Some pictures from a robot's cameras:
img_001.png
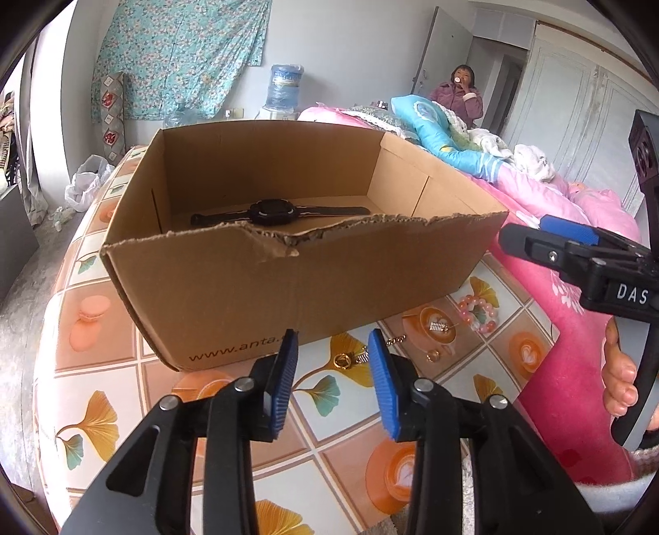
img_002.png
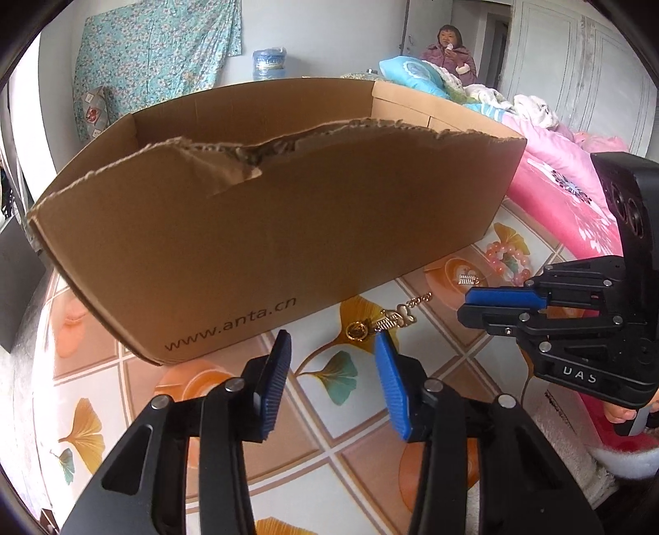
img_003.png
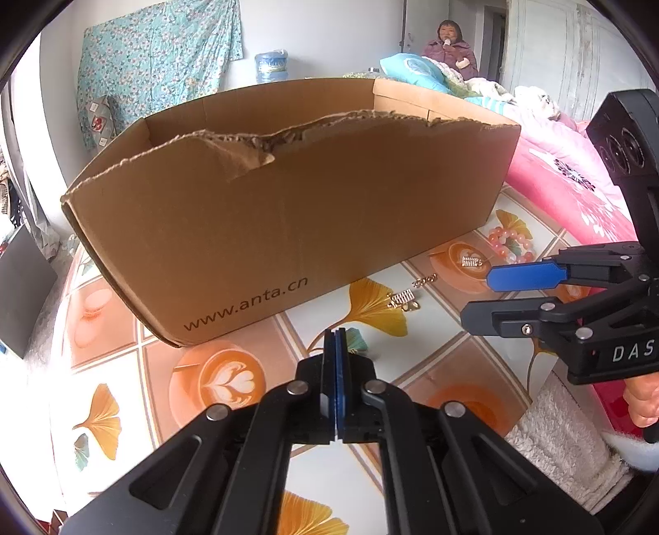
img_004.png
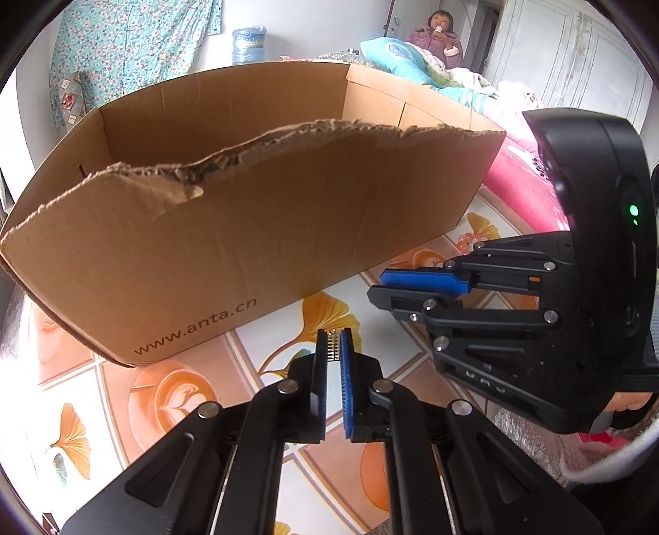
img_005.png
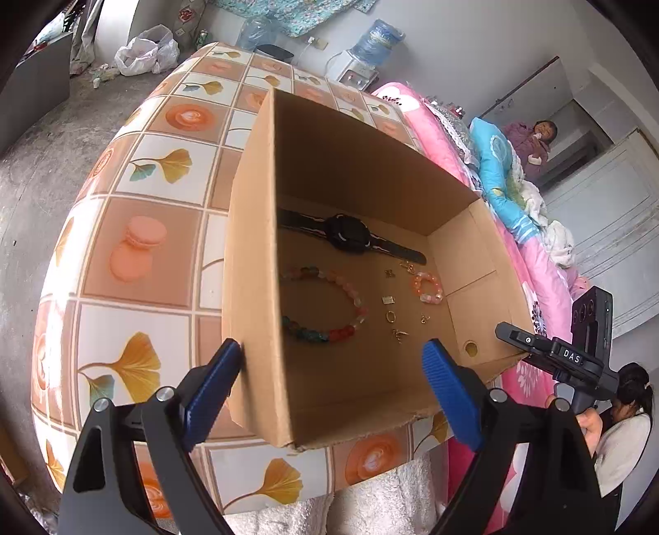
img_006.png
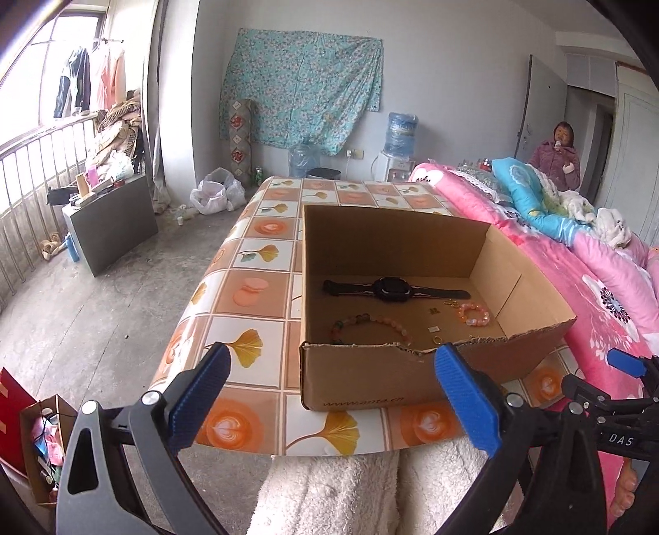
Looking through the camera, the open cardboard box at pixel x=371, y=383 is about 0.185 m away.
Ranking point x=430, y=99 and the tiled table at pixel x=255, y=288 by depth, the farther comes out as point x=430, y=99.
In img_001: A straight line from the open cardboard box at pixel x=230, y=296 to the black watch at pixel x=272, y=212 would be 0.185 m long.
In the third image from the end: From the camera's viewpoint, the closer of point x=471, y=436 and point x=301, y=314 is point x=471, y=436.
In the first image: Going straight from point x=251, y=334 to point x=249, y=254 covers 0.065 m.
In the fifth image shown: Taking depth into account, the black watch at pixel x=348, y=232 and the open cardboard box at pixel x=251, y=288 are 0.169 m apart.
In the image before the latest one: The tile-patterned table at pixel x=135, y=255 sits 0.158 m from the camera.
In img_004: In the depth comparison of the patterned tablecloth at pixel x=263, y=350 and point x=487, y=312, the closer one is point x=487, y=312.
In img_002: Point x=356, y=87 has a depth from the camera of 0.253 m.
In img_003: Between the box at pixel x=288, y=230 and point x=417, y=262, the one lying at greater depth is point x=417, y=262.
